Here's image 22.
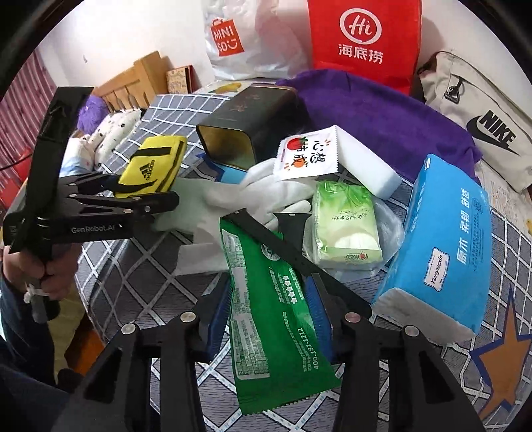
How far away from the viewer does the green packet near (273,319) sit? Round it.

About 0.11m.

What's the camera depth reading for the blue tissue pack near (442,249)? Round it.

About 0.10m.

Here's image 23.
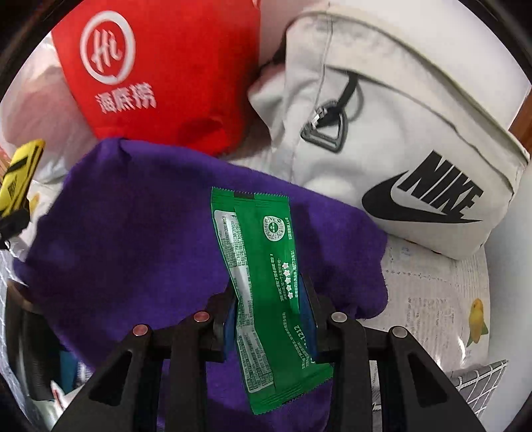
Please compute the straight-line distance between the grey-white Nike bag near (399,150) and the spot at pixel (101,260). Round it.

About 0.28m.

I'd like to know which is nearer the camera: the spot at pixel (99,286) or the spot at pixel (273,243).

The spot at pixel (273,243).

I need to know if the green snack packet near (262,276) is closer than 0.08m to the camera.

No.

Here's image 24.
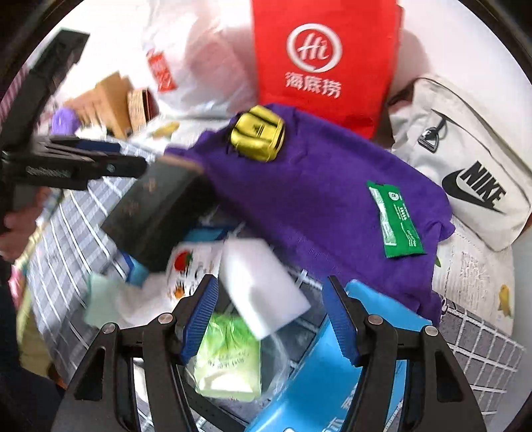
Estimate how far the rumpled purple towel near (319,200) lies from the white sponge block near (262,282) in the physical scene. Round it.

About 0.14m.

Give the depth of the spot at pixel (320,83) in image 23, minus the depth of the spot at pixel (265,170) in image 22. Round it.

-0.07m.

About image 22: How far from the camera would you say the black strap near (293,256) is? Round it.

About 0.14m.

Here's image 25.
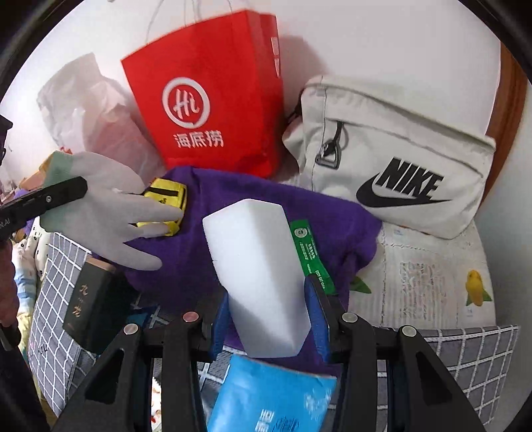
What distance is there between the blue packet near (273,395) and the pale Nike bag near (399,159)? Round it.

About 0.27m.

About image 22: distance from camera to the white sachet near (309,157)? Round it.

About 0.18m.

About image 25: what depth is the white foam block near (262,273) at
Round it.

About 0.09m.

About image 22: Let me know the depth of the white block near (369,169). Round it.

About 0.16m.

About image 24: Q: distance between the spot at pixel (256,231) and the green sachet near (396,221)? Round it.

About 0.17m.

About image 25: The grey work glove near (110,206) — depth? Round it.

About 0.14m.

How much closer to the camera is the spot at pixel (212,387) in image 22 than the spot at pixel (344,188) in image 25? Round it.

0.13m.

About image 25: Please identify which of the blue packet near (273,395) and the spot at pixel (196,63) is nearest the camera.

The blue packet near (273,395).

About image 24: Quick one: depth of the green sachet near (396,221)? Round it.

About 0.22m.

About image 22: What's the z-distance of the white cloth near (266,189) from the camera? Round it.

About 0.19m.

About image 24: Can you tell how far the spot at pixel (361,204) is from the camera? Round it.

About 0.24m.

